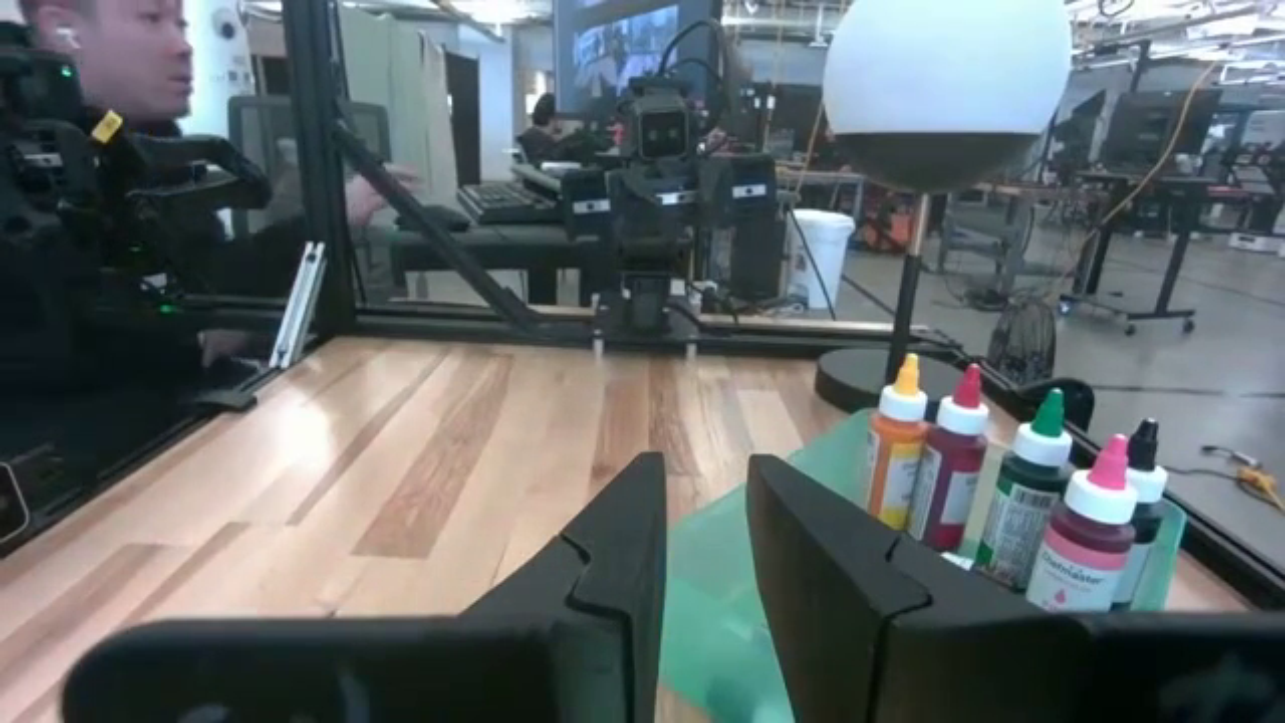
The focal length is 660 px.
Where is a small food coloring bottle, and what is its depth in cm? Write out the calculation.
Position in the image: (898, 428)
Opposite edges: (868, 437), (922, 444)
Span in pixels = √((922 − 868)² + (444 − 437)²) = 54 px
Actual span ≈ 3.2 cm
Depth = focal length × actual span / span in pixels = 660 × 3.2 / 54 = 39.1 cm
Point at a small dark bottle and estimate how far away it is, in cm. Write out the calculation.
Position in the image: (1149, 474)
Opposite edges: (1135, 595), (1152, 421)
Span in pixels = √((1152 − 1135)² + (595 − 421)²) = 175 px
Actual span ≈ 8.6 cm
Depth = focal length × actual span / span in pixels = 660 × 8.6 / 175 = 32.4 cm
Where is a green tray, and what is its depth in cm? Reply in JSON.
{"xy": [719, 671], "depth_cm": 27.6}
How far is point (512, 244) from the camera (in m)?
1.075
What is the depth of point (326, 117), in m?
0.674
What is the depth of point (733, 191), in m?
0.582
